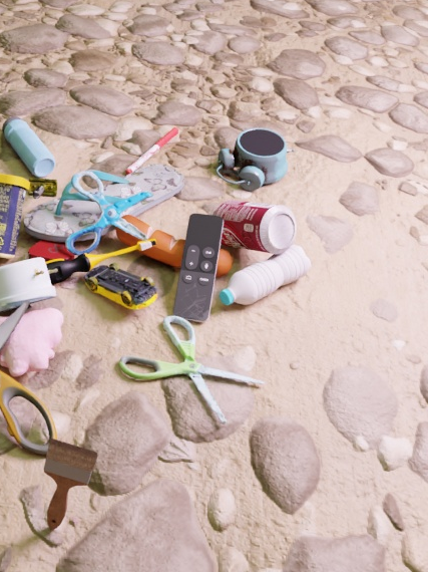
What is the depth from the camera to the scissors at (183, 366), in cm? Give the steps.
Opposite edges: (118, 362), (262, 384)
Physical span across the view: about 17.1 cm
Span in the image = sqrt((262 - 118)^2 + (384 - 362)^2) = 146 px
Focal length: about 920 px
Depth = focal length * physical span / span in the image = 920 * 17.1 / 146 = 107.8 cm
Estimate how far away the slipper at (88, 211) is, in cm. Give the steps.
Opposite edges: (22, 229), (180, 172)
Physical span across the view: about 23.3 cm
Span in the image = sqrt((180 - 22)^2 + (229 - 172)^2) = 168 px
Depth = focal length * physical span / span in the image = 920 * 23.3 / 168 = 127.6 cm
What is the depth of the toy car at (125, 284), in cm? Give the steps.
Opposite edges: (86, 273), (155, 300)
Physical span across the view: about 9.5 cm
Span in the image = sqrt((155 - 86)^2 + (300 - 273)^2) = 74 px
Depth = focal length * physical span / span in the image = 920 * 9.5 / 74 = 118.1 cm
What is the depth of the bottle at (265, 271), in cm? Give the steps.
Opposite edges: (220, 299), (307, 256)
Physical span across the view: about 12.5 cm
Span in the image = sqrt((307 - 220)^2 + (299 - 256)^2) = 97 px
Depth = focal length * physical span / span in the image = 920 * 12.5 / 97 = 118.6 cm
